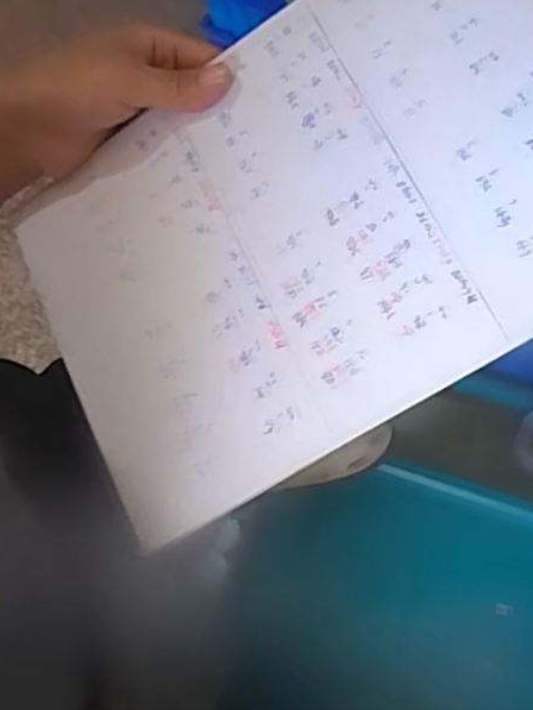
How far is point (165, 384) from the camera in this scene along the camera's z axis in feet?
1.178

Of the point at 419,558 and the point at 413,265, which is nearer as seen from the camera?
the point at 413,265

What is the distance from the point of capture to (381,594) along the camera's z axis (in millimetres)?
659

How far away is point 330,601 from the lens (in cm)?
65.6

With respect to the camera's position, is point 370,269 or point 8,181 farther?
point 8,181

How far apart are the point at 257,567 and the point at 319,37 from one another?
0.484 m

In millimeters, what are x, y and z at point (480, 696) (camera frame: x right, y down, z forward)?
(200, 316, 619)

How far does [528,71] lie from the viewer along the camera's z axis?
29.5 cm

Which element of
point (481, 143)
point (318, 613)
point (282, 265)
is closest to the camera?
point (481, 143)

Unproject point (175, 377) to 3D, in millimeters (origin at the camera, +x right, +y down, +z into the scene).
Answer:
(-44, 11, 357)

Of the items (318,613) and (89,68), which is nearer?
(89,68)

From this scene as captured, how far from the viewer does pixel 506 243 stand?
296mm

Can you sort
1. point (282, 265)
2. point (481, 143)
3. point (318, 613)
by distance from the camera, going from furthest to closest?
point (318, 613)
point (282, 265)
point (481, 143)

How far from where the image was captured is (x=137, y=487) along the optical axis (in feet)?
1.164

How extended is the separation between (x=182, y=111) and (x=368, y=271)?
0.134 meters

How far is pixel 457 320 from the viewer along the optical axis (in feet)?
0.992

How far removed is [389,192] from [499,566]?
1.568ft

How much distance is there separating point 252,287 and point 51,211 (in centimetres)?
13.6

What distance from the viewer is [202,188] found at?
0.360 m

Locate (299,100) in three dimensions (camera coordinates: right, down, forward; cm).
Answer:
(1.8, -12.6, 34.3)

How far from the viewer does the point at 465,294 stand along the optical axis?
30.1cm

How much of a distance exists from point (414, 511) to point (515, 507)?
0.336 feet

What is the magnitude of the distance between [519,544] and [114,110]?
54.4 cm
